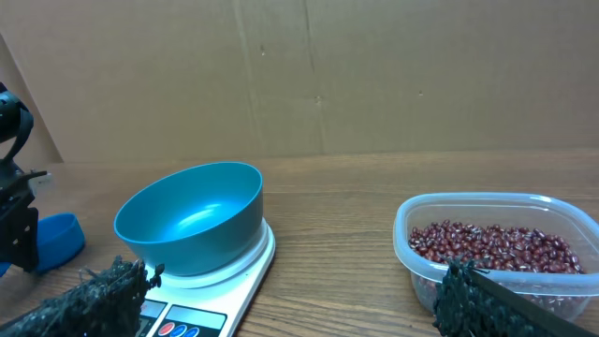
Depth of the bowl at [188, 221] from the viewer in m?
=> about 0.410 m
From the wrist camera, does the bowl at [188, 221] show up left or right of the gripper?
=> left
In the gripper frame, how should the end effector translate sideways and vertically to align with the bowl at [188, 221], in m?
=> left: 0.148 m, down: 0.166 m
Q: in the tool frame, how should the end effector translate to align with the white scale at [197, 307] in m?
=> left: 0.101 m, down: 0.184 m
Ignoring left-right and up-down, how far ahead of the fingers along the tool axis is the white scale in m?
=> about 0.146 m
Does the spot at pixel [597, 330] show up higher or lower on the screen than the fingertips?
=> lower
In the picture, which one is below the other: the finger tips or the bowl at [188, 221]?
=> the finger tips
